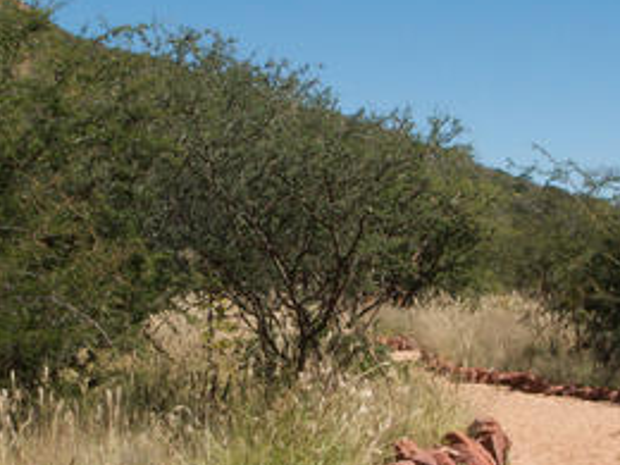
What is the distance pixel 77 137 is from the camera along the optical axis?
28.6 ft

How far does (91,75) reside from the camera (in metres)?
9.35

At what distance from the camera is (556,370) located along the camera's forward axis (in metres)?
16.8

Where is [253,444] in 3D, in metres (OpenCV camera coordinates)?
(-0.36, 1.34, 7.95)

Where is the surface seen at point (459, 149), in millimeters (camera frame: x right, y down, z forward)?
(1360, -759, 11606)

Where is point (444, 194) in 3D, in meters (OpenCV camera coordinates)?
(1.15, -0.32, 10.89)

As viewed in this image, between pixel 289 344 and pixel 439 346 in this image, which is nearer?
pixel 289 344

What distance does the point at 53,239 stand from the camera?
8438mm

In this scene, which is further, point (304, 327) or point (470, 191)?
point (470, 191)

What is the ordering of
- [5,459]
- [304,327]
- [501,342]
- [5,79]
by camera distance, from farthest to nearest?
[501,342] → [304,327] → [5,79] → [5,459]

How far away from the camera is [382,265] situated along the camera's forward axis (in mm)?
10890

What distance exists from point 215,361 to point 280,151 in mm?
2274

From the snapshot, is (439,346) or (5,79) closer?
(5,79)

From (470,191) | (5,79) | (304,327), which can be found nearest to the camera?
(5,79)

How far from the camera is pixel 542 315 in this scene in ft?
64.4

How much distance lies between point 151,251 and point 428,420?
2537 millimetres

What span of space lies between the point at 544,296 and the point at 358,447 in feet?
36.2

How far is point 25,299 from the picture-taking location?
7.84m

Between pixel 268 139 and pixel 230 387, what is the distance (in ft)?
6.15

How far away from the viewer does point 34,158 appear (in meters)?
8.42

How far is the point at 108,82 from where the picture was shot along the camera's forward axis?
32.4 feet

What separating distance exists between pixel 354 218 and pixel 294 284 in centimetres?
85

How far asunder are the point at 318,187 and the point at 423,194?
1.32 meters
